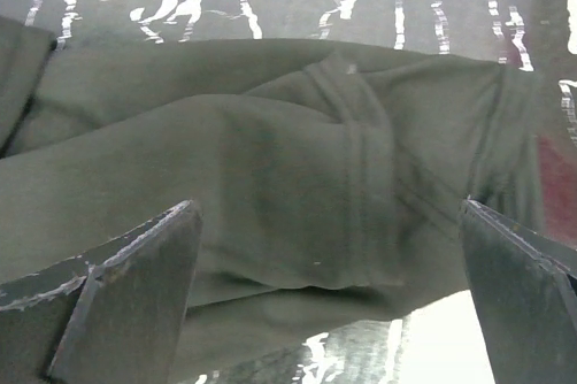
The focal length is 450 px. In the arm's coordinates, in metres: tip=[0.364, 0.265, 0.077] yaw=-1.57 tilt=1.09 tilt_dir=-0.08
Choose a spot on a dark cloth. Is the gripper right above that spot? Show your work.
Dark cloth: pixel (329, 160)
Spot straight below the gripper: (312, 222)
Gap right in the picture: about 0.008 m
Gap up in the picture: about 0.027 m
Picture right, in the arm's axes = (cos(yaw), sin(yaw)) = (cos(-1.57), sin(-1.57)) = (0.001, -1.000)
Picture up, in the arm's axes = (-sin(yaw), cos(yaw)) = (1.000, 0.001)
Move = gap right * picture right + gap up * picture up = 0.008 * (0.001, -1.000) + 0.027 * (1.000, 0.001) = (0.027, -0.008) m
Target = tip + move = (0.364, 0.265) + (0.027, -0.008) = (0.391, 0.257) m
Length of the move = sqrt(0.027^2 + (-0.008)^2) = 0.028 m
Lined up (within 0.02 m)? 0.028 >= 0.02, so no
